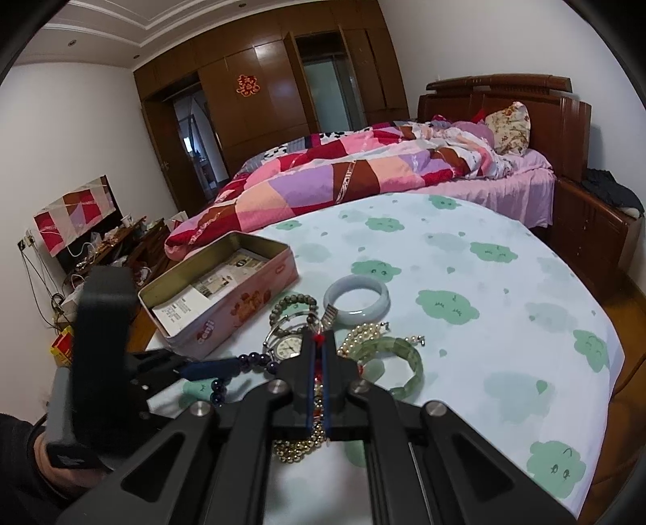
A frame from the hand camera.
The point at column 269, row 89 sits 248.1 cm from the camera.
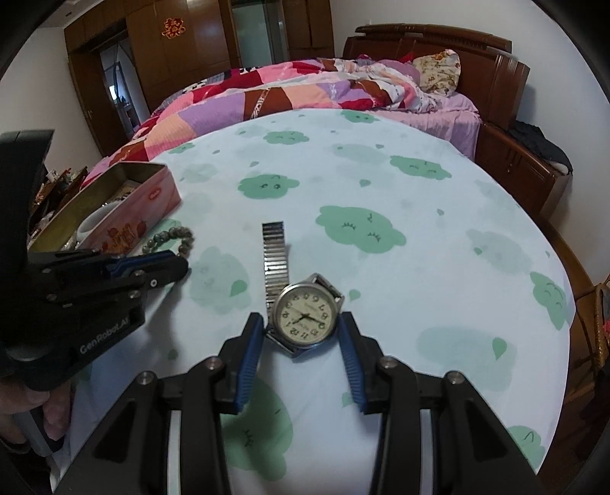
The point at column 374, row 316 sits 12.7 cm from the camera.
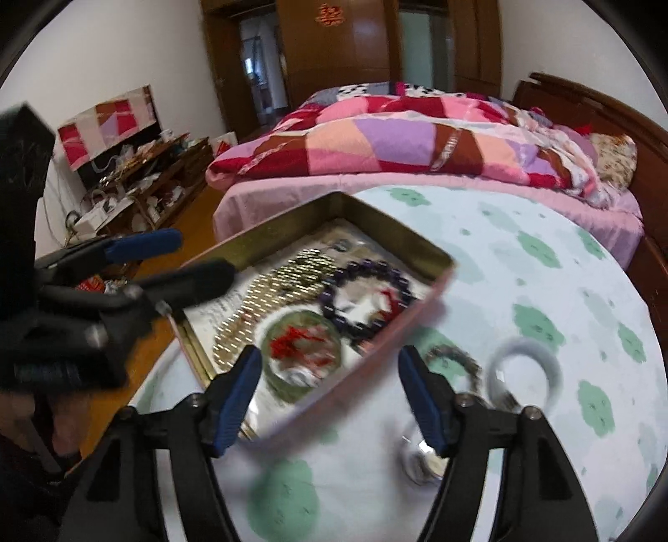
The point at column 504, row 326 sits 18.4 cm from the camera.
